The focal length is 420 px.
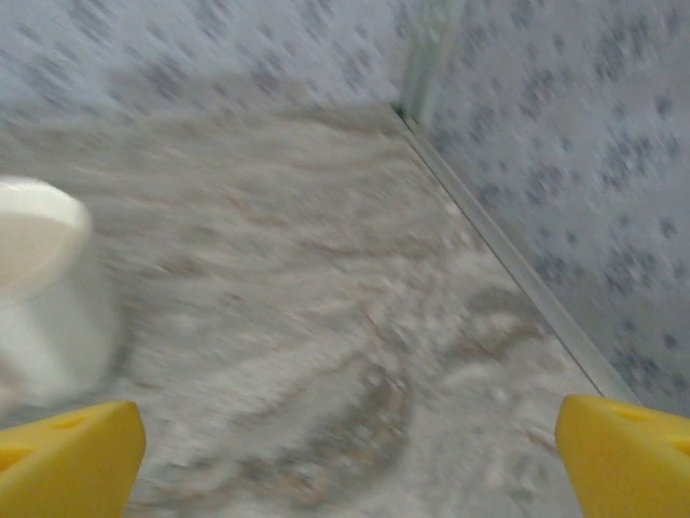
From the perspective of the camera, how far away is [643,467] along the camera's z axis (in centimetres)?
6.8

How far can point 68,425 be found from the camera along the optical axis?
0.078 meters

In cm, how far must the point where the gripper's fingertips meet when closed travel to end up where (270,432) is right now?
17.8

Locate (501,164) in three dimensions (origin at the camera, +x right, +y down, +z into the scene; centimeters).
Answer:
(17.1, -10.5, 46.3)

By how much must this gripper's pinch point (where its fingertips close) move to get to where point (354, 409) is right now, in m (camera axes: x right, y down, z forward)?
(0.004, 0.060, 0.173)

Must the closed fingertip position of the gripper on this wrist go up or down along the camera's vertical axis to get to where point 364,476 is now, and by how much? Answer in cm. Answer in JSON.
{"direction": "down", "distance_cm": 8.9}

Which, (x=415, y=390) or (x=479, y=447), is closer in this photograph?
(x=479, y=447)

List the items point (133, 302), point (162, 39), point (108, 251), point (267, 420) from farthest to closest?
point (162, 39), point (108, 251), point (133, 302), point (267, 420)

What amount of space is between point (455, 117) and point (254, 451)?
44.8cm

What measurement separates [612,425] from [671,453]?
1.1 cm

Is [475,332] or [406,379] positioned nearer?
[406,379]

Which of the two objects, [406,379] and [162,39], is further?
[162,39]

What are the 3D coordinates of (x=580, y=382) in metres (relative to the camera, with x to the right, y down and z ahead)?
(0.167, 0.088, 0.298)

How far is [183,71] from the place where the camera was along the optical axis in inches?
18.62

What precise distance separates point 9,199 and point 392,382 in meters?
0.242

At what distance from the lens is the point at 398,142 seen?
0.495m

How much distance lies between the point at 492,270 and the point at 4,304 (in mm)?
332

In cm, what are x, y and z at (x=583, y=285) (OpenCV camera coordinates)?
(21.8, 2.4, 38.4)

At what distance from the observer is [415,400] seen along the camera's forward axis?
275 mm

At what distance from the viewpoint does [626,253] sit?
1.115ft

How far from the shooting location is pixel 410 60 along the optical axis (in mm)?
551

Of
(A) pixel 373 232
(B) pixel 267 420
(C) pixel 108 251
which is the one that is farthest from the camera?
(A) pixel 373 232

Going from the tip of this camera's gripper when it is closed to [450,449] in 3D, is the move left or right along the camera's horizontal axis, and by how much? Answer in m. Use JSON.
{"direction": "right", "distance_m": 0.062}

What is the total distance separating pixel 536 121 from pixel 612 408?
0.388 m

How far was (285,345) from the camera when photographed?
29.2cm

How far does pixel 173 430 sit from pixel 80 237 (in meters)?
0.124

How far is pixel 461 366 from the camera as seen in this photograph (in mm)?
297
